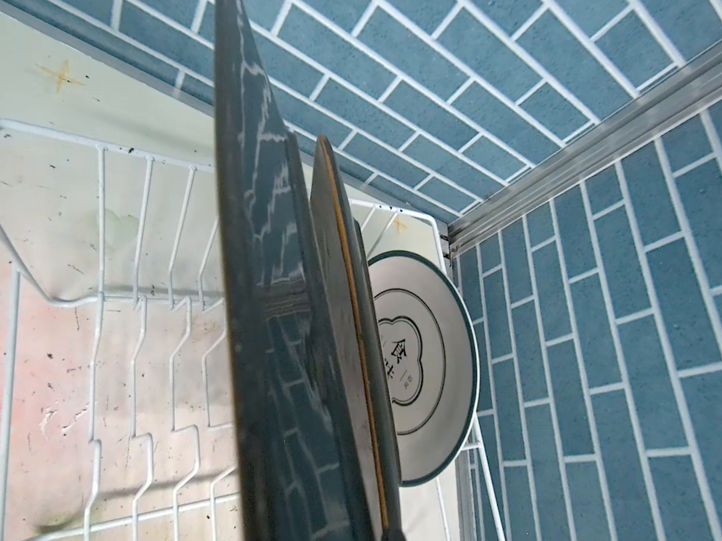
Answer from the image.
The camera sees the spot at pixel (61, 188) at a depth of 332 mm.
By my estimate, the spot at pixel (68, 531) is 240 mm from the camera.
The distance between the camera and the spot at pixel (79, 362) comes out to 291 mm.
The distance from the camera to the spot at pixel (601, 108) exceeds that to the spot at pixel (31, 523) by 243 mm.
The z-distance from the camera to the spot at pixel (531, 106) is 478 mm.
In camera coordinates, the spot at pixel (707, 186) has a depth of 417 mm.
